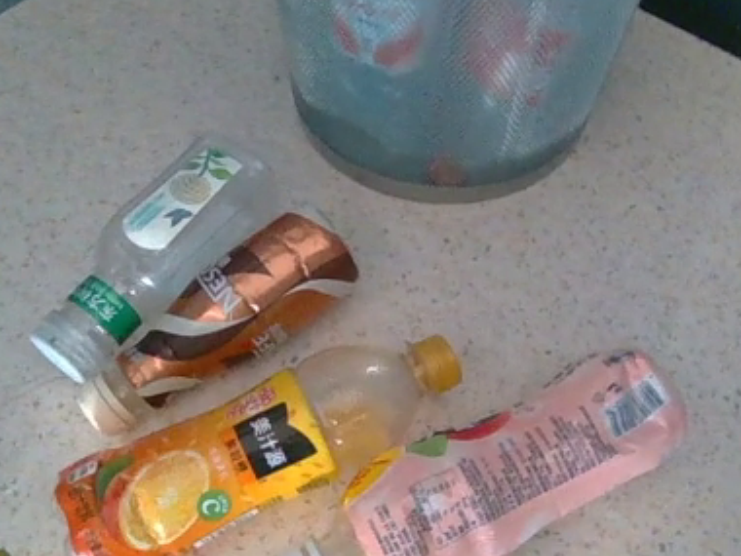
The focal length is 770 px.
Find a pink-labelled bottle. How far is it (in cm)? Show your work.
Position in the image: (447, 504)
Edge pixels: (453, 431), (510, 551)
Size in pixels = sqrt((510 - 453)^2 + (551 - 431)^2) = 133 px
Physical size ≈ 5.9 cm
Depth = focal length * physical size / size in pixels = 770 * 5.9 / 133 = 34.2 cm
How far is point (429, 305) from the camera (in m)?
0.465
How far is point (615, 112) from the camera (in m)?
0.548
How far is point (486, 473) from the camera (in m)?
0.344
